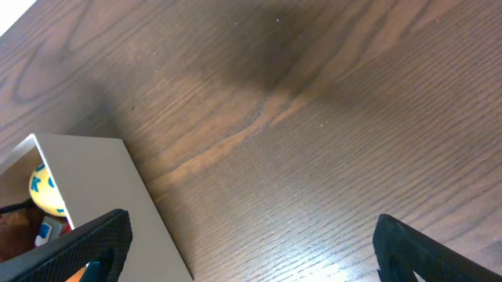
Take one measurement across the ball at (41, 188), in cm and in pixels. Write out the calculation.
Physical size ≈ 4.4 cm
Opposite edges: (33, 171), (55, 215)
Apparent size = √((55 - 33)² + (215 - 171)²) = 49 px
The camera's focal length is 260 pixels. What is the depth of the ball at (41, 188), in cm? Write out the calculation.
Depth = focal length × physical size / apparent size = 260 × 4.4 / 49 = 23.3 cm
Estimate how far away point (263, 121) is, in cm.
26.1
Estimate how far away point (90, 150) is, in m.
0.26
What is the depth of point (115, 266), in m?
0.09
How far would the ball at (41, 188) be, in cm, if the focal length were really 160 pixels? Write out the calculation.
Depth = focal length × physical size / apparent size = 160 × 4.4 / 49 = 14.4 cm
